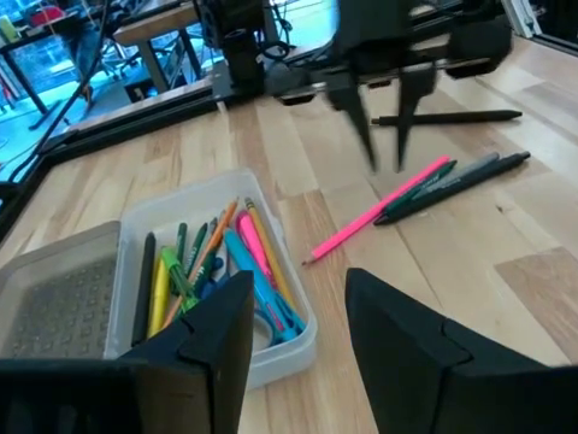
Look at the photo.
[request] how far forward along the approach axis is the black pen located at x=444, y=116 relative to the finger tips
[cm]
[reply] 32.6 cm
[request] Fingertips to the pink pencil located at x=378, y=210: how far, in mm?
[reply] 237 mm
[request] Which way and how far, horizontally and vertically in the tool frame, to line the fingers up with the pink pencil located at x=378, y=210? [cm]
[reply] 8.4 cm right, then 4.8 cm down
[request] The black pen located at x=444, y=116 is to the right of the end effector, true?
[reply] yep
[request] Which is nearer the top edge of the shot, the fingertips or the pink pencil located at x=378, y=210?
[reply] the pink pencil located at x=378, y=210
